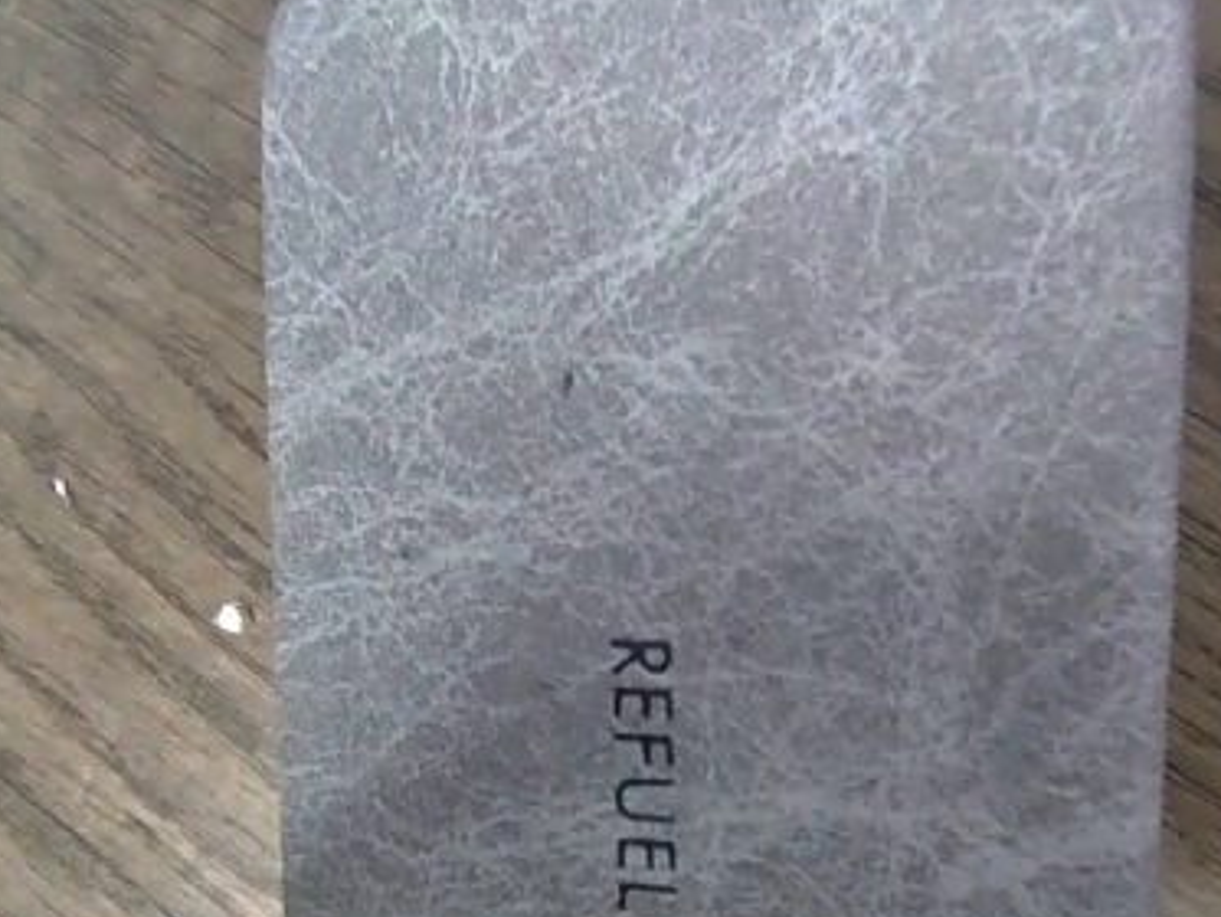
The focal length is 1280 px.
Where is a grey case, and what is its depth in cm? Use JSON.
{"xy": [728, 260], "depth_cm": 8.5}
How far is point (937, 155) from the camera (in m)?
0.08
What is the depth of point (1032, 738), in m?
0.08
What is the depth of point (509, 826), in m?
0.09
